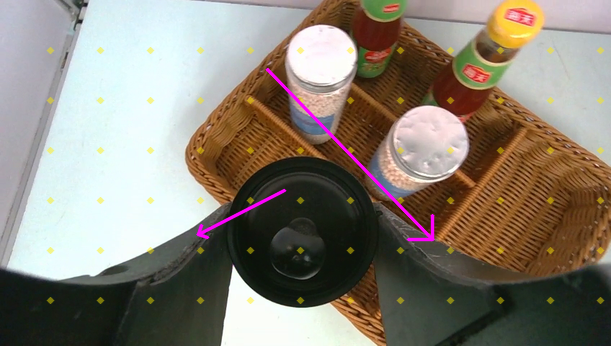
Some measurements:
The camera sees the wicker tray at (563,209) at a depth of 14.3 in.
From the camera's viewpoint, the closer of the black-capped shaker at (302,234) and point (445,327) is point (445,327).
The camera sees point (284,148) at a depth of 15.5 in.
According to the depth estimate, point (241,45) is 17.1 in from the camera.
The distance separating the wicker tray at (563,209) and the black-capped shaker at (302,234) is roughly 15.4 in.
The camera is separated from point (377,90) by 16.0 in.
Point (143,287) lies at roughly 2.4 in from the camera.
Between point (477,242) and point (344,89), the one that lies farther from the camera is point (477,242).
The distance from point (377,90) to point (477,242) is 8.9 in.
